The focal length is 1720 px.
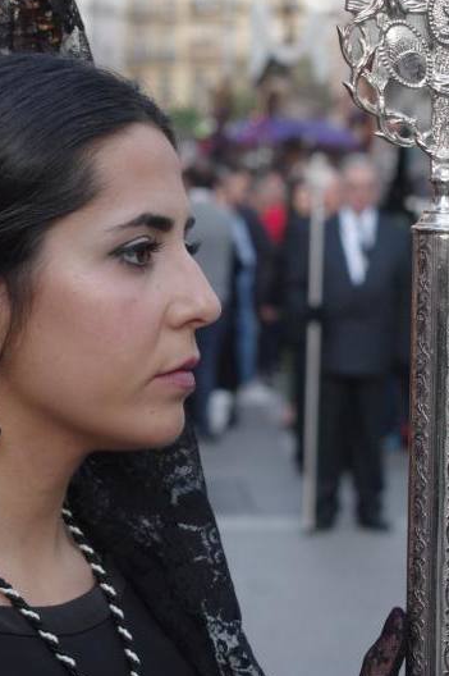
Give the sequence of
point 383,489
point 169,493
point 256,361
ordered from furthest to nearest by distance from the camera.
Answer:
1. point 256,361
2. point 383,489
3. point 169,493

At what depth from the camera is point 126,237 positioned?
1.79 m

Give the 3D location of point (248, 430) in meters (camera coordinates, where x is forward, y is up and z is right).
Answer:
(12.36, -0.66, 0.17)

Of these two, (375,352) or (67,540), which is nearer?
(67,540)

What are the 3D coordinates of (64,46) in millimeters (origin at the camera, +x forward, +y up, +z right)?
(2027, 343, -189)

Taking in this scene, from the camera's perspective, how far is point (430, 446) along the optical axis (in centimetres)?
182

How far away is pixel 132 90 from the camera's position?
1.91 metres

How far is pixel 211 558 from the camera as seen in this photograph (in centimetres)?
207

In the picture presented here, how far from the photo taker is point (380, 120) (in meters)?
1.88

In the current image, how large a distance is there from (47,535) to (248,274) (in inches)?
445

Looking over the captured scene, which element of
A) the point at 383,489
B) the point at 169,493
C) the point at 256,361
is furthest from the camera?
the point at 256,361

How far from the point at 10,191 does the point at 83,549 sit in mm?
464

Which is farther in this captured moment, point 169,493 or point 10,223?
point 169,493

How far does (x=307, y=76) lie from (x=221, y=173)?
131ft

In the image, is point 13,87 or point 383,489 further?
point 383,489

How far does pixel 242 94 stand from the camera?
254ft

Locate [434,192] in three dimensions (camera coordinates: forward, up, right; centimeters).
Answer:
(187, 16, 23)

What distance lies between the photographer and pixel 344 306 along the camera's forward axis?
8.81 metres

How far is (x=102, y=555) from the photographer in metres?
2.05

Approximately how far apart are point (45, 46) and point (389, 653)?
80cm

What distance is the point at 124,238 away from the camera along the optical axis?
1.79 m

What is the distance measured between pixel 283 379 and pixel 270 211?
2282mm

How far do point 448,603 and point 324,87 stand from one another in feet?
171
